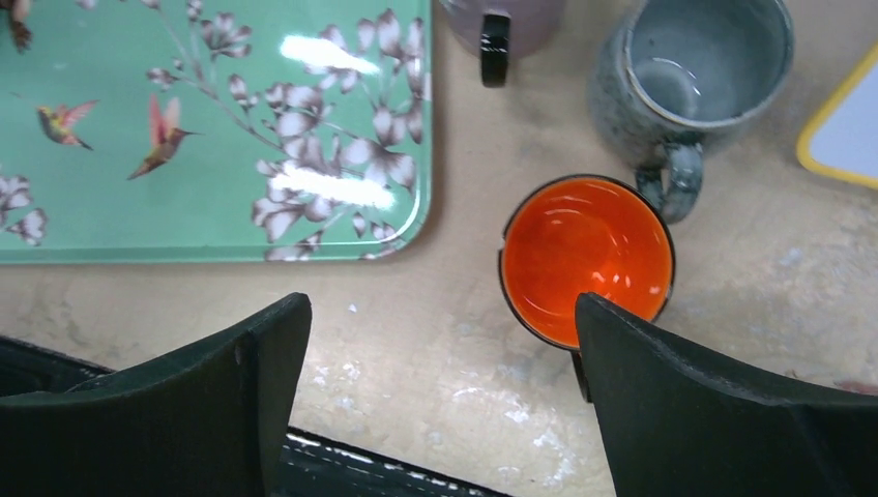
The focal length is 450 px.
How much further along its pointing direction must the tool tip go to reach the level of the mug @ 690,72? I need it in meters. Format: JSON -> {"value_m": 0.190}
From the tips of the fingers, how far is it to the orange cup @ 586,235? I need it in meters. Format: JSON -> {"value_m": 0.181}
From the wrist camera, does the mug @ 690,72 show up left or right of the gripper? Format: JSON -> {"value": "right"}
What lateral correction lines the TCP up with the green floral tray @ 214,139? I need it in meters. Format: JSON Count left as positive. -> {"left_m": 0.173}
